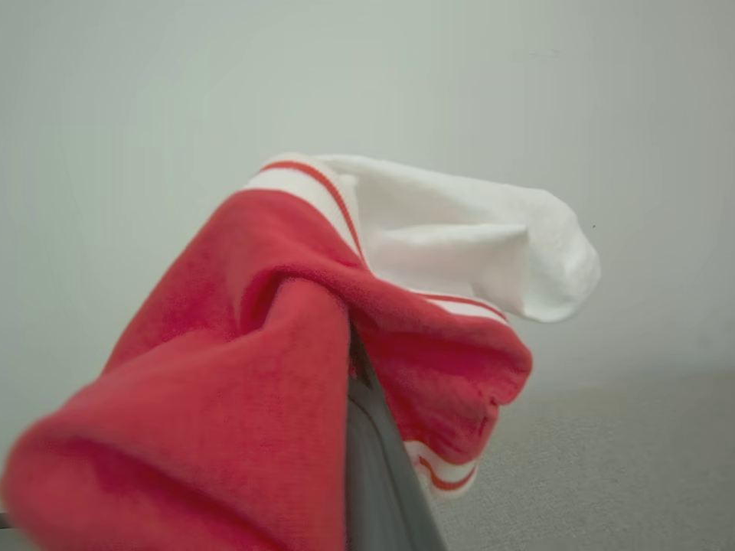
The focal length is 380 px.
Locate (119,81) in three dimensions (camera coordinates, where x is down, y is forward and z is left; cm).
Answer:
(-29.2, 53.6, 37.0)

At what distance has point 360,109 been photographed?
24.30 inches

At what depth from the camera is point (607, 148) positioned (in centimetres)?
71.3

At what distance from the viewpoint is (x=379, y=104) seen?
62.1cm

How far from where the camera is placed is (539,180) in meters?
0.699

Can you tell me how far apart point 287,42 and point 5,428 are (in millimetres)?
848

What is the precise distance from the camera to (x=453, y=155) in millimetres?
663

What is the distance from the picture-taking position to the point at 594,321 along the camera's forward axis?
0.790 meters

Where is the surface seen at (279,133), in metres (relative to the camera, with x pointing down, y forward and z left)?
(-0.226, 0.600, 0.142)

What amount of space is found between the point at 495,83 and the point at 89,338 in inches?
32.20

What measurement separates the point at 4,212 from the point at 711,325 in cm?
136.1

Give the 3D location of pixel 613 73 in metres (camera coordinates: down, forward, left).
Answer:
(-0.346, 0.683, -0.419)

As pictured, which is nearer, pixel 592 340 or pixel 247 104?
pixel 247 104

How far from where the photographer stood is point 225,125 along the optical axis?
0.581 metres

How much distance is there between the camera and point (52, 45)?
50.5cm

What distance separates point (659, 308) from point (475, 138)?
1.789ft

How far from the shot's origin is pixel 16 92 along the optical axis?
0.507 metres

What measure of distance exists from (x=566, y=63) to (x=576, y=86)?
0.041 metres

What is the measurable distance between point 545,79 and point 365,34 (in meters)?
0.310

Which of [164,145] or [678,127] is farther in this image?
[678,127]
